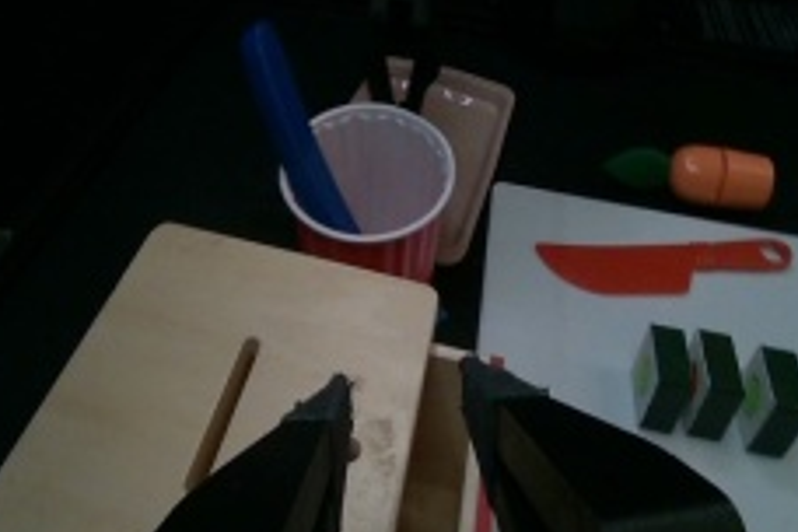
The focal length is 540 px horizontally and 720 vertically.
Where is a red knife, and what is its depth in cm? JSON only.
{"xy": [593, 267], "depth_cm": 40.6}
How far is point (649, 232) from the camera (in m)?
0.428
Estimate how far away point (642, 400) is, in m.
0.327
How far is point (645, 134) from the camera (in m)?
0.508
